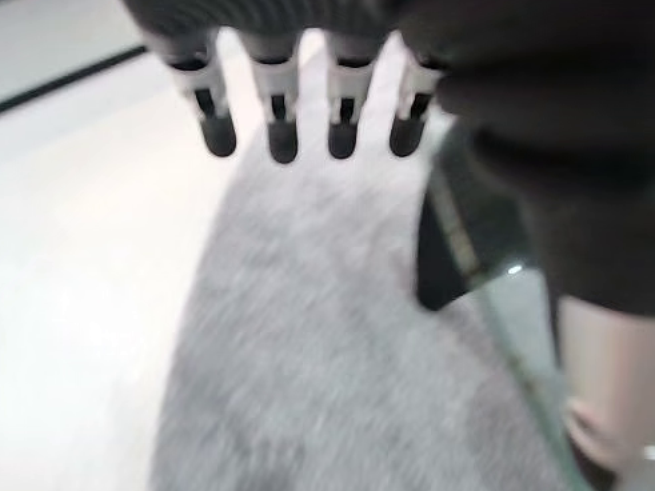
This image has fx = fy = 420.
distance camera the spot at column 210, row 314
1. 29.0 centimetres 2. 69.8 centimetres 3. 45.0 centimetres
2. 69.8 centimetres
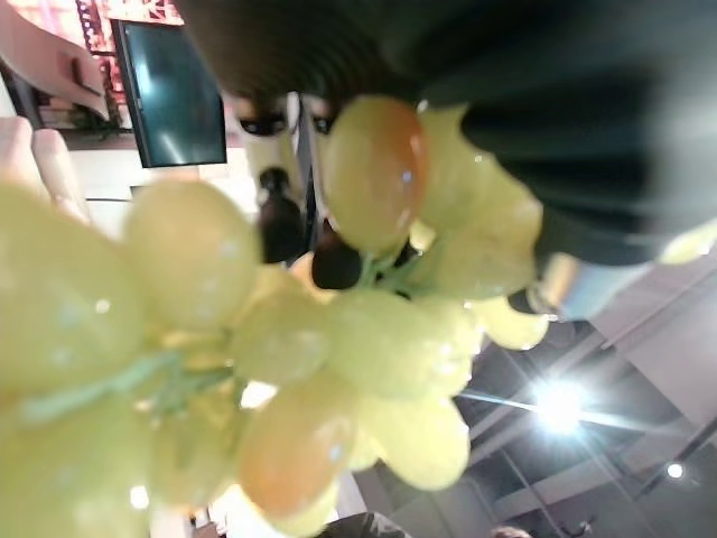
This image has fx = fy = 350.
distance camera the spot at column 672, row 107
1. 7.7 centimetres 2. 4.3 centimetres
2. 4.3 centimetres
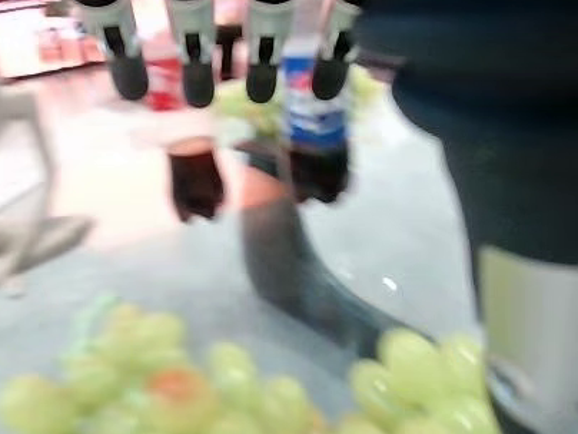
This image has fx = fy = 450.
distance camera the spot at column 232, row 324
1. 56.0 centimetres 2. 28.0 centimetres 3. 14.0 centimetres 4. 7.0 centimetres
2. 28.0 centimetres
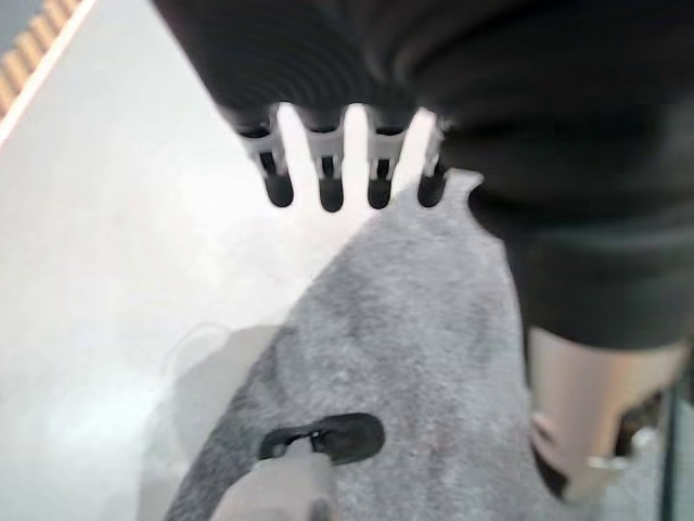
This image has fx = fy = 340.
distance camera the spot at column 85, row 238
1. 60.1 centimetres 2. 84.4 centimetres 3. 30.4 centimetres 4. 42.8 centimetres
1. 60.1 centimetres
